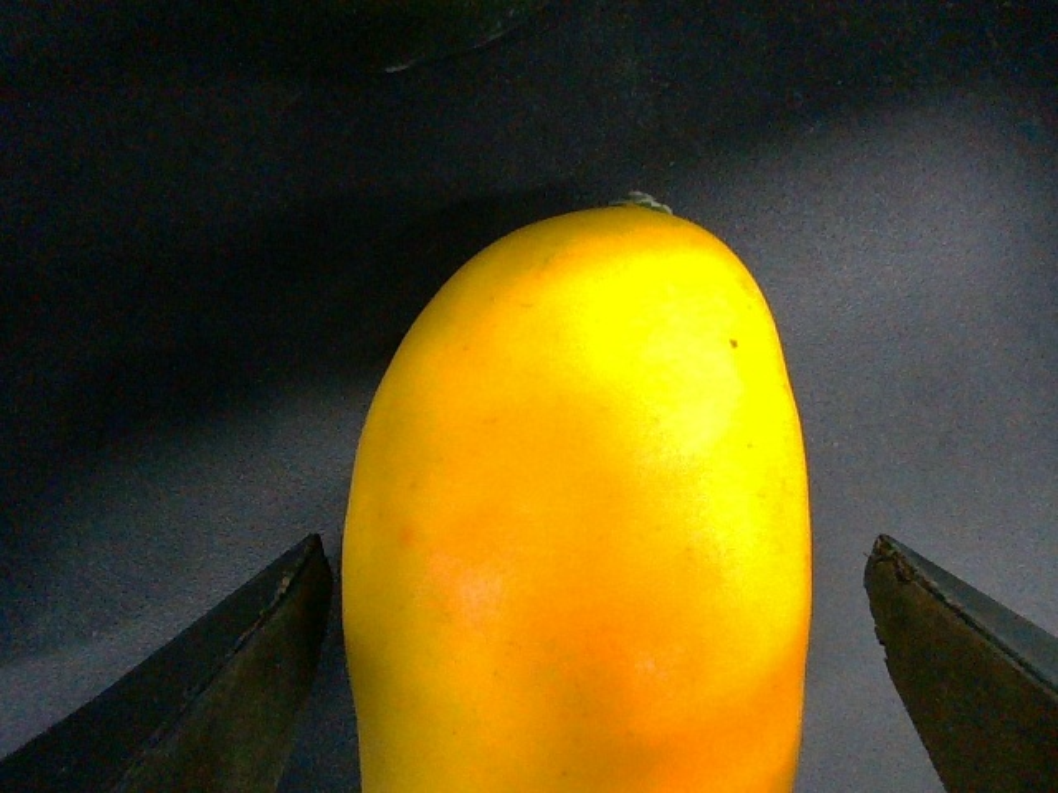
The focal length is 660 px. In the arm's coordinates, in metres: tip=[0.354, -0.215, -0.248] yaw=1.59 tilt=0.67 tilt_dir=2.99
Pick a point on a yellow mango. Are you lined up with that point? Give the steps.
Yellow mango: at (579, 546)
Going straight down, the gripper lands at: (581, 552)
Error right in the picture ~ -0.008 m
Error up in the picture ~ 0.004 m
Picture right, in the arm's axes = (cos(yaw), sin(yaw)) = (cos(1.59), sin(1.59)) = (-0.019, 1.000)
Picture up, in the arm's axes = (-sin(yaw), cos(yaw)) = (-1.000, -0.019)
Move = error right * picture right + error up * picture up = -0.008 * (-0.019, 1.000) + 0.004 * (-1.000, -0.019) = (-0.004, -0.008) m
Goal = tip + move = (0.354, -0.215) + (-0.004, -0.008) = (0.350, -0.223) m
Length of the move = sqrt((-0.004)**2 + (-0.008)**2) = 0.009 m
Lined up (within 0.02 m)? 0.009 < 0.02, so yes
